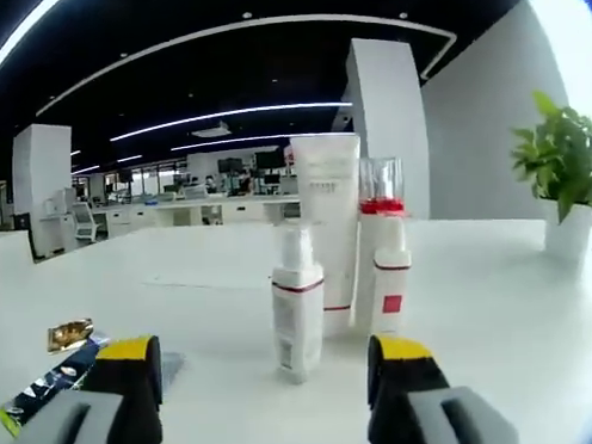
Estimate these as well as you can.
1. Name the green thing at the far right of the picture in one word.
Plant
2. Estimate the camera's range to the tall white tube @ (x=325, y=233).
21.2 centimetres.
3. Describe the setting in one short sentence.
It is an office with desks and chairs in the background.
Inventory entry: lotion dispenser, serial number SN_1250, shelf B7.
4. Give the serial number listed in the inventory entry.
SN_1250
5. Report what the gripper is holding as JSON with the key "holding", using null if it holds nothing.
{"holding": null}
6. the spot at pixel (x=396, y=355) further than 6.3 centimetres from cam
Yes.
7. What distance is the small gold packet @ (x=69, y=334) from the camera at?
17.4 centimetres.
